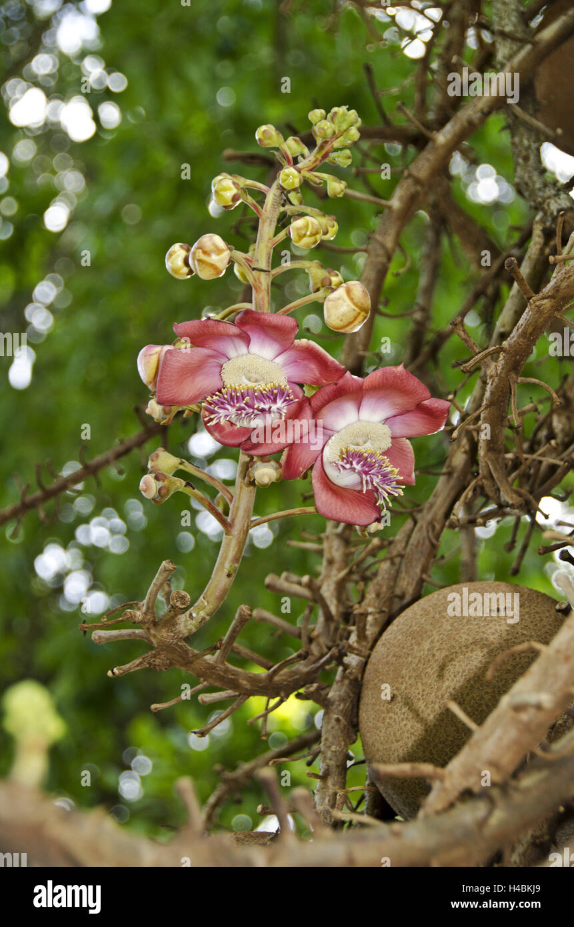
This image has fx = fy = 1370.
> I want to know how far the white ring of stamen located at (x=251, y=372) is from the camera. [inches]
Roughly 31.4in.
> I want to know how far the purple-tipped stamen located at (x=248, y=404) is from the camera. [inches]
Roughly 31.0in.
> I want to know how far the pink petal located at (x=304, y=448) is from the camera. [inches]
Roughly 32.0in.
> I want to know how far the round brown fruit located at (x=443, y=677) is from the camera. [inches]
Roughly 32.8in.
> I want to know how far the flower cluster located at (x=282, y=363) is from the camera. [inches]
Roughly 31.7in.
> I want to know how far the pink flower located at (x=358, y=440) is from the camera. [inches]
Roughly 32.2in.
